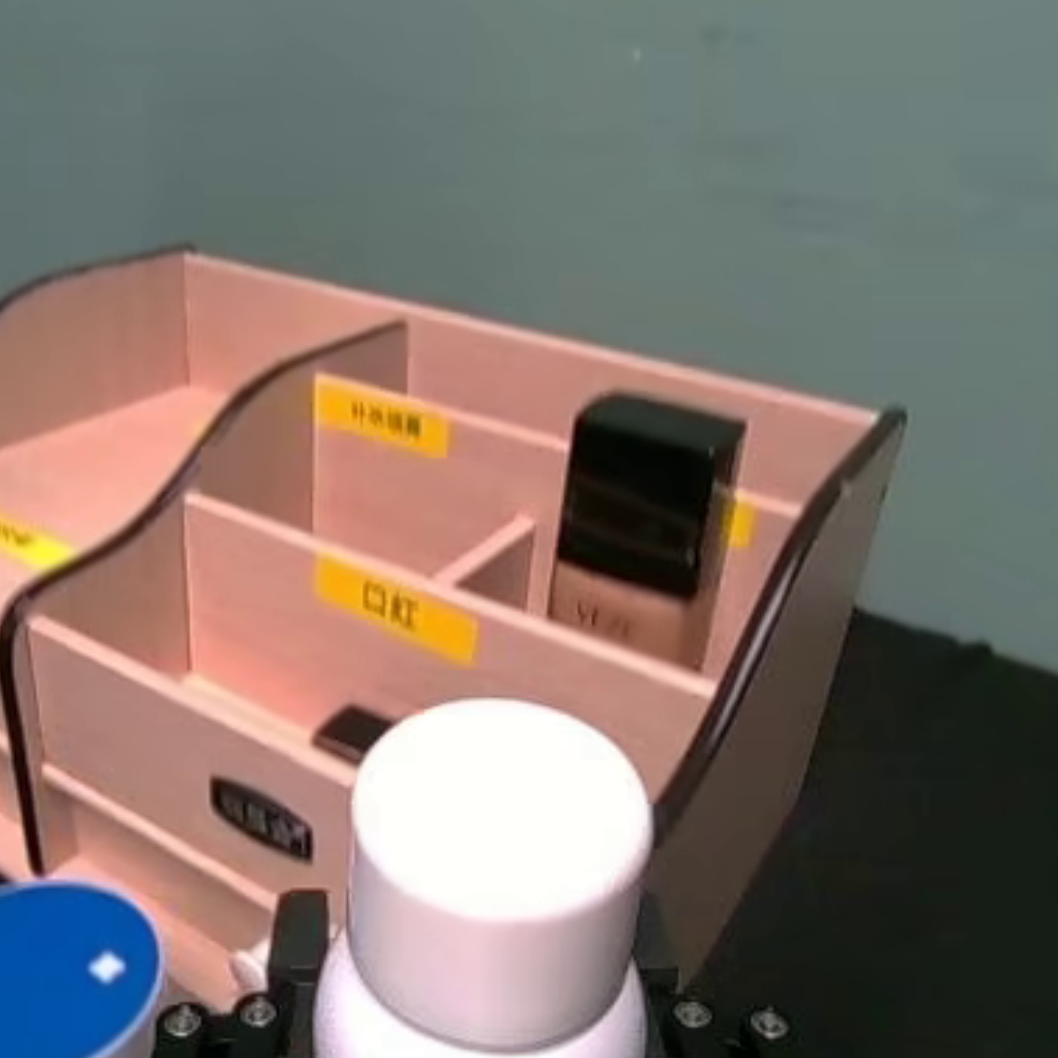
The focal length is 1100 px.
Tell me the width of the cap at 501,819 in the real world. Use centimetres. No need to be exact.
3 centimetres

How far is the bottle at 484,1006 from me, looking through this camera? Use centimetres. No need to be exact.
12 centimetres

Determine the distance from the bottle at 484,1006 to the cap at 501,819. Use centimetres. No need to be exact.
2 centimetres

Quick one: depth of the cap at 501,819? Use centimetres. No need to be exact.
12 centimetres

